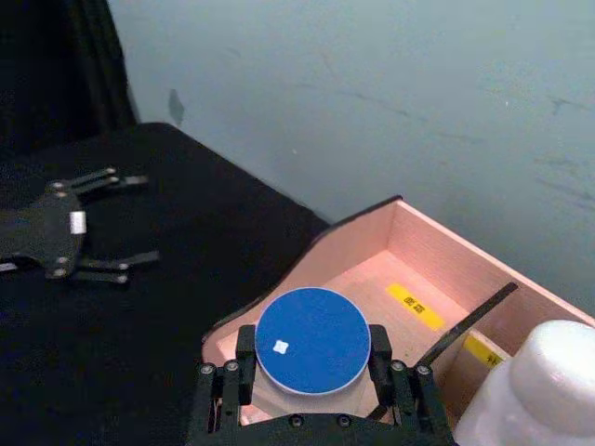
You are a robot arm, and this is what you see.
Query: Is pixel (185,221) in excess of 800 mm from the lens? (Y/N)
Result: N
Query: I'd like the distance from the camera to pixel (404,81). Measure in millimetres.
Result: 332 mm from the camera.
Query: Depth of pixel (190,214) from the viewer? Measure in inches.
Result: Looks like 20.3 in.
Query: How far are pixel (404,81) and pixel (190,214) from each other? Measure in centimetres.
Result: 32.9 cm or so.
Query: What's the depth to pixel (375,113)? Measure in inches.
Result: Estimated at 14.7 in.
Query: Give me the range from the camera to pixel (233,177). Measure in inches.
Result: Approximately 23.3 in.
